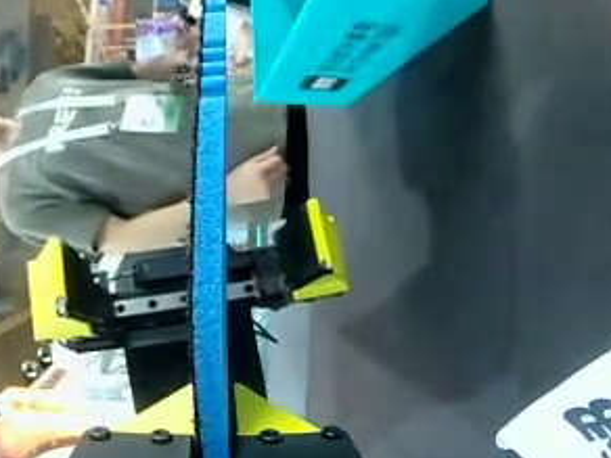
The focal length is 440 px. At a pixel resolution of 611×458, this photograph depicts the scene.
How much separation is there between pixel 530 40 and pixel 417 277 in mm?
270

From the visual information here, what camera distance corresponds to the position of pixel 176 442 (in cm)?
7.5

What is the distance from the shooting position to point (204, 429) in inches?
3.13

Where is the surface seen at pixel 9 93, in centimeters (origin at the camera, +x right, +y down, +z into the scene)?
(-428.1, -206.4, 520.4)

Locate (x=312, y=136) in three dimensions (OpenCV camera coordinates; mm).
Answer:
(17, -178, 845)

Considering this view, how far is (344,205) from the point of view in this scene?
683 mm

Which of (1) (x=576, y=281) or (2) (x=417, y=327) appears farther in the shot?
(2) (x=417, y=327)

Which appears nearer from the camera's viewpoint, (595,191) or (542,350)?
(595,191)

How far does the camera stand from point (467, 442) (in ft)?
1.15

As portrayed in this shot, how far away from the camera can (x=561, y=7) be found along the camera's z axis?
0.774ft

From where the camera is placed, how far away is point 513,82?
302 mm

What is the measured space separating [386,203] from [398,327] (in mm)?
150

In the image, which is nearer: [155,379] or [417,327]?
[155,379]

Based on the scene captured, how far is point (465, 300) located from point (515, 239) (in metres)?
0.09

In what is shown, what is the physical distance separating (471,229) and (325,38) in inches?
8.71

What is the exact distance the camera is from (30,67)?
5.19 meters

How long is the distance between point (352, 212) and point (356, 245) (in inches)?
2.05

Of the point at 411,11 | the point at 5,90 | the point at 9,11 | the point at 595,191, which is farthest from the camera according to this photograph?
the point at 5,90

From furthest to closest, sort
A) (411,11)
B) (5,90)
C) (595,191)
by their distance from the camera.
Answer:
1. (5,90)
2. (411,11)
3. (595,191)

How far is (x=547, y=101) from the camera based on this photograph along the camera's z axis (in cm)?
26.9

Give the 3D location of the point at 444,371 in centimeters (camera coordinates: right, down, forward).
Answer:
(14.1, 13.6, 40.3)

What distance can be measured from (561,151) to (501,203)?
0.255 ft

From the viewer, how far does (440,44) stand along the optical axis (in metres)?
0.39
